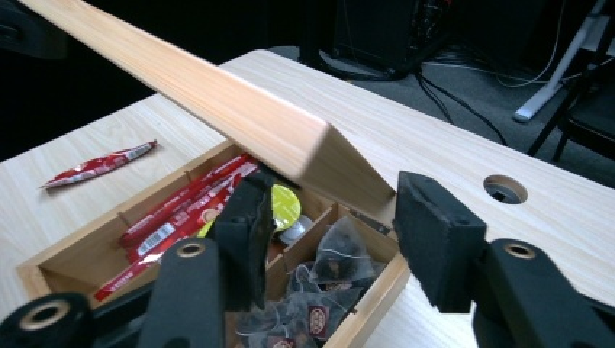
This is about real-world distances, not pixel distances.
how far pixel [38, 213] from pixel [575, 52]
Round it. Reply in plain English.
Just about 2.03 m.
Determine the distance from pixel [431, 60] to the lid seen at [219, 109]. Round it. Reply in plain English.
About 2.13 m apart.
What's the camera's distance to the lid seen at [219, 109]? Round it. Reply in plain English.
The depth is 0.09 m.
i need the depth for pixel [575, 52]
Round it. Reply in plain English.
Approximately 1.48 m.
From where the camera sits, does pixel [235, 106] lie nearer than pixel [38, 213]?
yes
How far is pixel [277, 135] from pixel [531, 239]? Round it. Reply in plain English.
The distance is about 0.37 m.
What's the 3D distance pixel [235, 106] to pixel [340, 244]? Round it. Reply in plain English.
Somewhere around 0.19 m.
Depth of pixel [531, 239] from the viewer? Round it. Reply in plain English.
About 0.34 m.
